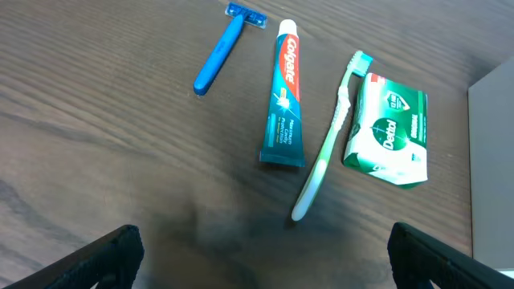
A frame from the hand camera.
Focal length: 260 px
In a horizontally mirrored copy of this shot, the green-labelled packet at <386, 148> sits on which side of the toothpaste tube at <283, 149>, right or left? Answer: left
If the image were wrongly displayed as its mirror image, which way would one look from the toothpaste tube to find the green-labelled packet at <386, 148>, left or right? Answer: left
